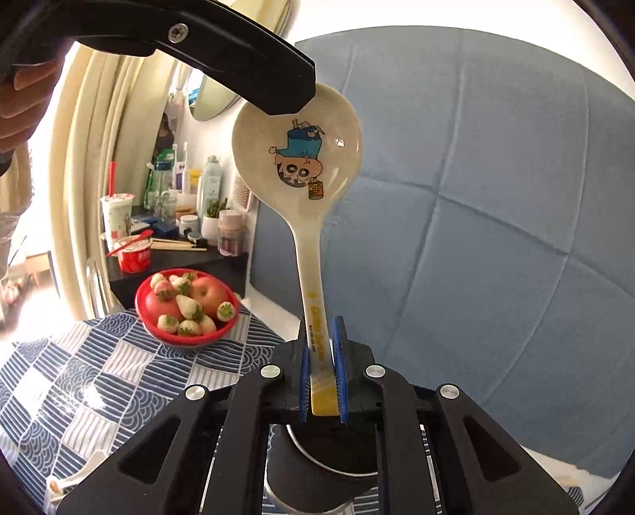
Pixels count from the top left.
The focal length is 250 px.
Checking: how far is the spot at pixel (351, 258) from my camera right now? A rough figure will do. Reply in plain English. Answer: The spot at pixel (351, 258) sits about 407 millimetres away.
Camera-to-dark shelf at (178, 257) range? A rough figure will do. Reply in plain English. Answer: 503 millimetres or so.
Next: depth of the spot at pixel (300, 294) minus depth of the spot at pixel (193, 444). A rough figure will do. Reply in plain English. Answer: It's 457 millimetres farther away.
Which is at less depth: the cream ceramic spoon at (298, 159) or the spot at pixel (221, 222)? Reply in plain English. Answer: Looks like the cream ceramic spoon at (298, 159).
